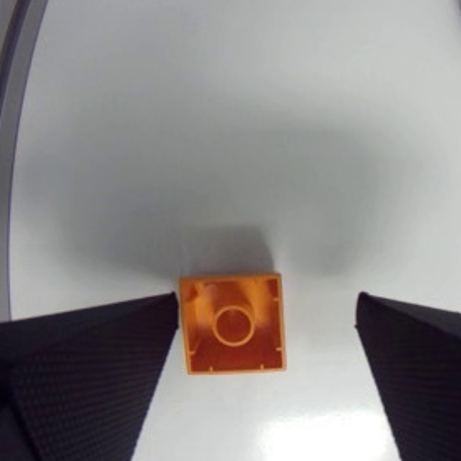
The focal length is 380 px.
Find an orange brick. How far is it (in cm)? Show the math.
Position in the image: (232, 324)
Opposite edges: (181, 326), (282, 321)
Apparent span = sqrt((282 - 181)**2 + (326 - 321)**2) = 101 px
Physical span ~ 3.2 cm
Distance from the camera = focal length * physical span / apparent span = 380 * 3.2 / 101 = 12.0 cm
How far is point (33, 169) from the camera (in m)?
0.136
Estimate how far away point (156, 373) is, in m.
0.096
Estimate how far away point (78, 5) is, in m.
0.145
